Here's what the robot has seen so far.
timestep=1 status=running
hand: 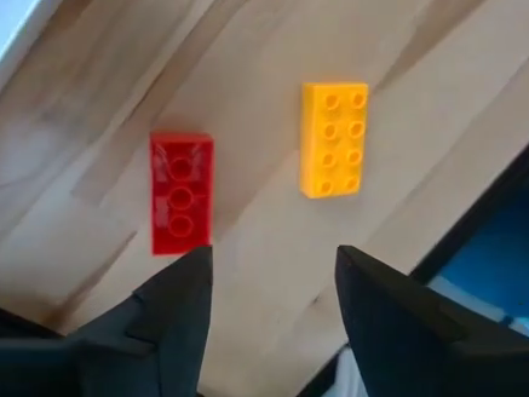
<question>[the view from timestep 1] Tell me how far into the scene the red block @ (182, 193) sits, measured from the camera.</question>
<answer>214 mm.</answer>
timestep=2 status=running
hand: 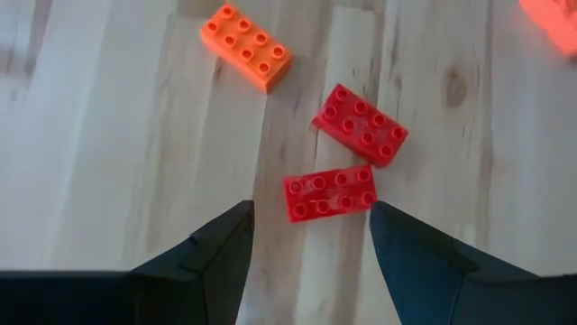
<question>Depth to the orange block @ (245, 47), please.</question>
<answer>213 mm.</answer>
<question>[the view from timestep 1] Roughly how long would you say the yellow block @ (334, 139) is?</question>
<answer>65 mm.</answer>
